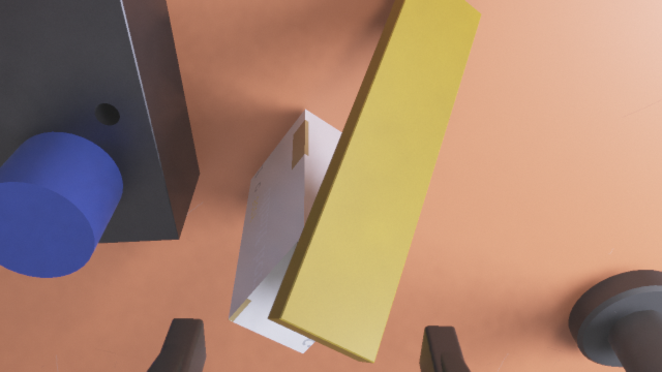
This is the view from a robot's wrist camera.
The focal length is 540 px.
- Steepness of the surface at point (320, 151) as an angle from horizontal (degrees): 90 degrees
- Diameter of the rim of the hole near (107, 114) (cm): 1.1 centimeters
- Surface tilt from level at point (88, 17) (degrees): 0 degrees
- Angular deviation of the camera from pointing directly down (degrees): 33 degrees
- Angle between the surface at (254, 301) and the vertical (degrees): 89 degrees
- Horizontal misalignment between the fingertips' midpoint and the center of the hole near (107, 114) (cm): 9.6 centimeters
